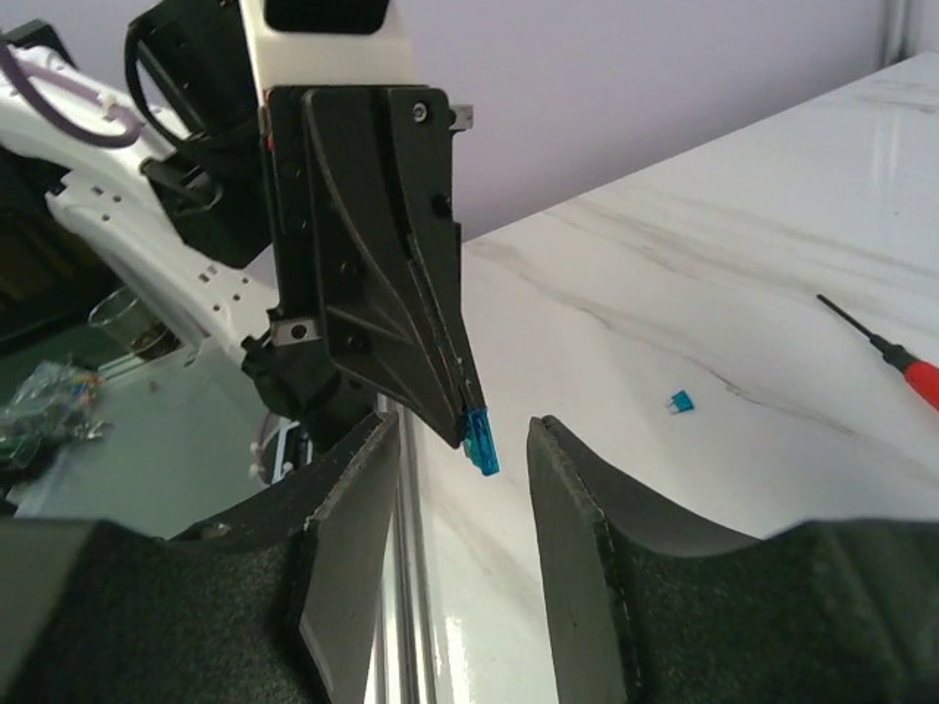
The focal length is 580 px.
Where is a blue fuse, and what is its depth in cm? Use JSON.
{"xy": [477, 443], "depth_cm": 17.2}
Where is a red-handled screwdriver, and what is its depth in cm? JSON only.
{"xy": [917, 377], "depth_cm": 39.7}
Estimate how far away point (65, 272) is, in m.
2.960
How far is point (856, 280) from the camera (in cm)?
49.5
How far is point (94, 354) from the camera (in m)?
0.972
